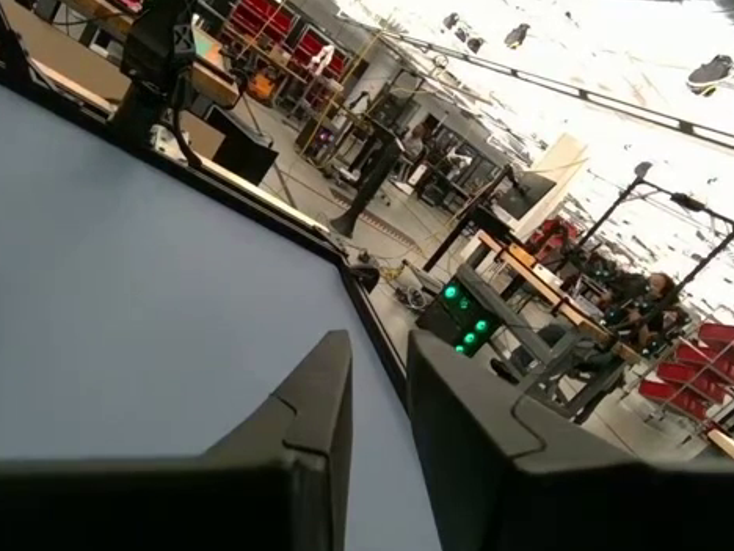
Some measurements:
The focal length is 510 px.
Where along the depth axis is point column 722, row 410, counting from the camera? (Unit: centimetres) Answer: 356.1 centimetres
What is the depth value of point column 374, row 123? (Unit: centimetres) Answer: 525.6 centimetres
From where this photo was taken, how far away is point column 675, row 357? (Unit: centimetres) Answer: 374.1 centimetres
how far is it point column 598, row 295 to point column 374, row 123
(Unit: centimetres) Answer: 289.5 centimetres
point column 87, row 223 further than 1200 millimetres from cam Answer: Nope
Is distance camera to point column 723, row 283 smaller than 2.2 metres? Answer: Nope
